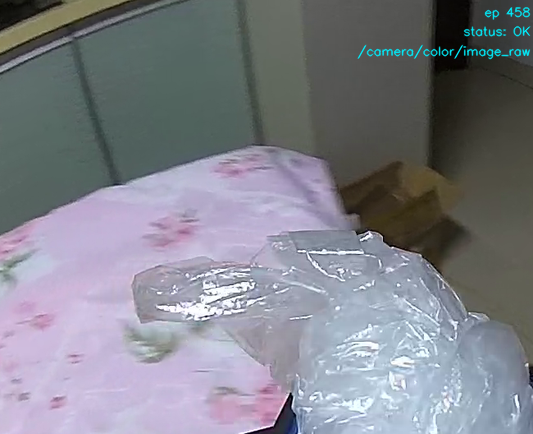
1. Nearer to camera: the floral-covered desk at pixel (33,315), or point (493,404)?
It's point (493,404).
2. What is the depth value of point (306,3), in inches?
I'd estimate 34.3 inches.
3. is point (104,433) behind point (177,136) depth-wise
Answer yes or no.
no
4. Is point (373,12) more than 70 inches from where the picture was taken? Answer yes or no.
no
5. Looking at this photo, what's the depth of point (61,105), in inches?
Approximately 39.7 inches.
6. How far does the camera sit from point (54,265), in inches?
Close to 14.6 inches.
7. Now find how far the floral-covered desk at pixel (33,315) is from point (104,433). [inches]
approx 4.8 inches
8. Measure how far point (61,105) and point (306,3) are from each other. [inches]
Around 21.4 inches, point to point.
